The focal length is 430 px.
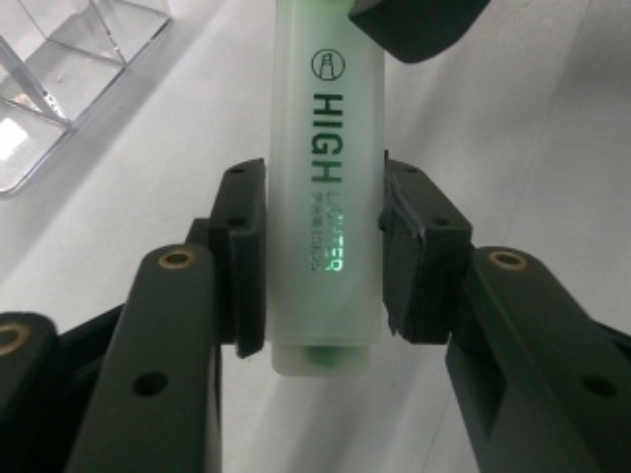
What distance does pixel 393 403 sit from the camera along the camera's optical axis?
5.10 inches

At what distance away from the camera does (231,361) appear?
0.138m

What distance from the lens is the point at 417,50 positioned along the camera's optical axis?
0.083 m

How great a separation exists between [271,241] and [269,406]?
0.243ft

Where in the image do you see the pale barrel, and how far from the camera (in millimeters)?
[324, 186], 78 millimeters

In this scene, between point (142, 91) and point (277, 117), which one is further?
point (142, 91)

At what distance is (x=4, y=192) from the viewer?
171mm

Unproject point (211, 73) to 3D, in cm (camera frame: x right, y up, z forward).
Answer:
(-4.9, 7.7, 19.8)

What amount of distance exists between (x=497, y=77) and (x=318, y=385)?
148 mm

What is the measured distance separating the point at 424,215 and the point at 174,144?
0.468 feet

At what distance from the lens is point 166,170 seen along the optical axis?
174 mm

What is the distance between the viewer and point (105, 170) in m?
0.176

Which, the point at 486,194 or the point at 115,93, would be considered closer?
the point at 486,194

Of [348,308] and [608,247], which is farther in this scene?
[608,247]

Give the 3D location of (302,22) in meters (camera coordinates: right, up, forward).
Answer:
(-0.003, 0.041, 0.081)

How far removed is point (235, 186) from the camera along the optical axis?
77 millimetres

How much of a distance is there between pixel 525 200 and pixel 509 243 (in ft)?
0.064

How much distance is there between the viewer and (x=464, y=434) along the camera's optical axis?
125 mm
